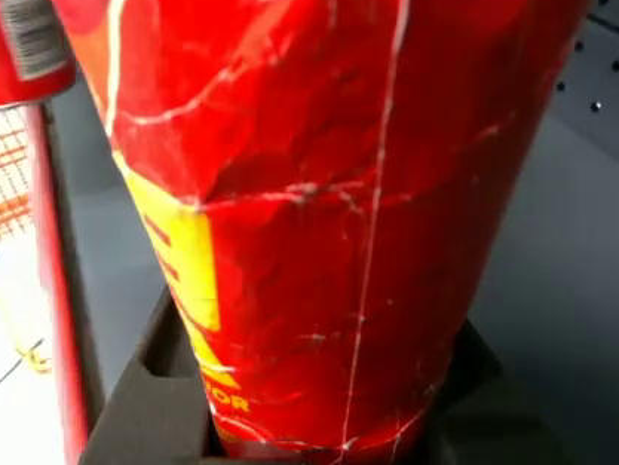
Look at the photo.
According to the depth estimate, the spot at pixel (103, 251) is 23.9 cm from the camera.
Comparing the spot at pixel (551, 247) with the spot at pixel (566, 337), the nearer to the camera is the spot at pixel (566, 337).
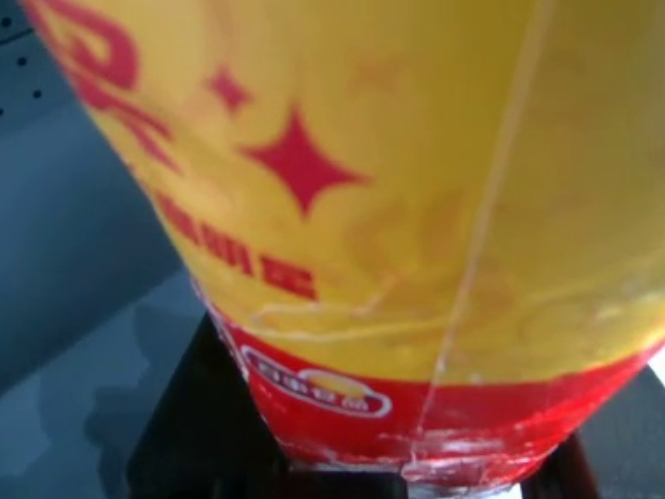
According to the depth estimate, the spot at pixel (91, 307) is 28.1 cm from the camera.
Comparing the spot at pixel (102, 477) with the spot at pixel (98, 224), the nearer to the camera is the spot at pixel (102, 477).
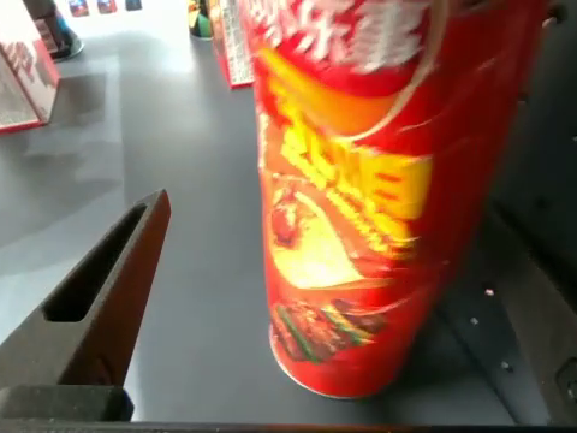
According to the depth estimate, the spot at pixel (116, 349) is 8.5 cm from the camera.
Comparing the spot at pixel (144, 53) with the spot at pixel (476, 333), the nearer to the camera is the spot at pixel (476, 333).
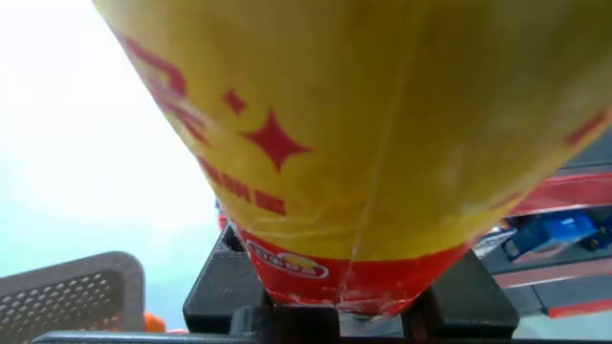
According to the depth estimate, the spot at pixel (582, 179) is 28.7 cm from the camera.
